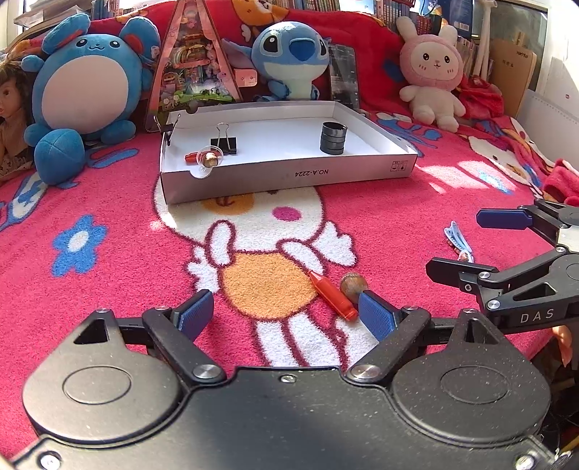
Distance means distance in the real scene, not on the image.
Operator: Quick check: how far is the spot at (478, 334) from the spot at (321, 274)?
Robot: It's about 128mm.
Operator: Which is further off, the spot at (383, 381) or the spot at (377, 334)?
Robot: The spot at (377, 334) sits farther back.
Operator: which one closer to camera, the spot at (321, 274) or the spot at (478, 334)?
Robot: The nearer one is the spot at (478, 334).
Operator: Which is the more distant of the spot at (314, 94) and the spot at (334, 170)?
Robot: The spot at (314, 94) is farther.
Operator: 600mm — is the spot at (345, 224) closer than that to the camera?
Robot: Yep.
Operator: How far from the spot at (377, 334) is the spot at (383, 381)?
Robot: Around 57mm.
